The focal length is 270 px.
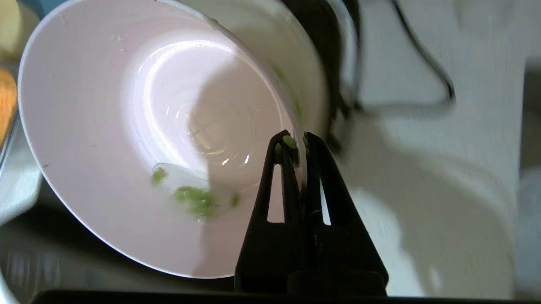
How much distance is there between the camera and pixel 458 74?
384 mm

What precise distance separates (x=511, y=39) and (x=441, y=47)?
0.091m

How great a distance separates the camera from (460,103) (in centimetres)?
37.8

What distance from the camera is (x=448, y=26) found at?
0.386m

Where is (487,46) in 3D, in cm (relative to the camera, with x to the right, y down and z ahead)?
(30.4, -15.0, 38.1)

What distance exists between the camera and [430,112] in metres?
0.377

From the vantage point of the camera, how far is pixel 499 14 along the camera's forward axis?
0.378m

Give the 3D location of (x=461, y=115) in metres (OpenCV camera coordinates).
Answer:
(0.261, -0.051, 0.374)

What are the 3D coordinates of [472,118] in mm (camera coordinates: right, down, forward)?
(274, -46, 370)

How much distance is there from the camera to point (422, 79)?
0.383m

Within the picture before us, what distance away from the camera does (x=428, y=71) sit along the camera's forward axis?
38.5 centimetres

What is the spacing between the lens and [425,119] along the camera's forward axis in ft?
1.230

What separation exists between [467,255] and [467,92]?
0.722ft

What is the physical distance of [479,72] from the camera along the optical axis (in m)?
0.380
